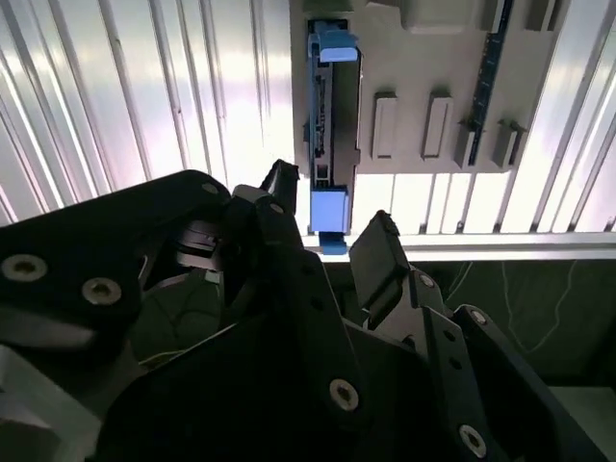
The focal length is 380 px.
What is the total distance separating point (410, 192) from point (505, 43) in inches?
5.91

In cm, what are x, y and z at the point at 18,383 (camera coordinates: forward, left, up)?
(6.1, 4.7, -2.5)

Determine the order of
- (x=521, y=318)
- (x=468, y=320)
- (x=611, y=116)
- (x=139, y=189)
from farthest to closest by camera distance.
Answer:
(x=521, y=318)
(x=611, y=116)
(x=468, y=320)
(x=139, y=189)

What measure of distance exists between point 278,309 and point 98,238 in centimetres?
4.0

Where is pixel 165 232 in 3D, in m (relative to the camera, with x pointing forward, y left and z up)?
(0.091, 0.034, -0.001)

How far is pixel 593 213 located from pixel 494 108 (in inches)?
6.94

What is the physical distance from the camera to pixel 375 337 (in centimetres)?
9.2

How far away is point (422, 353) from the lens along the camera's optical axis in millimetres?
90

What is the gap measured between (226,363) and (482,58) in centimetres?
32.6

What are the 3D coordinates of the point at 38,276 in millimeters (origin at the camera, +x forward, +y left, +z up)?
(63, 45, -8)

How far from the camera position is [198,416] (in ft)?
0.199

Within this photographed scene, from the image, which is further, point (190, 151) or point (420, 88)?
point (190, 151)

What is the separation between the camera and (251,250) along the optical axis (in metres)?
0.108

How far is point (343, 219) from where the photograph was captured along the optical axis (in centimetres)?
21.5

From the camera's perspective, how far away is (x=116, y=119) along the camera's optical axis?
13.70 inches

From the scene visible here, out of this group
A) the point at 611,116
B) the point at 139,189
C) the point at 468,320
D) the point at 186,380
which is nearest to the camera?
the point at 186,380

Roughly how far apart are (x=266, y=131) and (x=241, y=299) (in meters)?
0.276

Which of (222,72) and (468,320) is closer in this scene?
(468,320)

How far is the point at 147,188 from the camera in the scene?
3.81 inches

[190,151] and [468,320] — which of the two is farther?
[190,151]

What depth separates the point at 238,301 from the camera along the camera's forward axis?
10.2cm

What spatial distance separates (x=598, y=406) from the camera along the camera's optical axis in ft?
5.874

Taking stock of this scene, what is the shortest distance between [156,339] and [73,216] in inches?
70.98
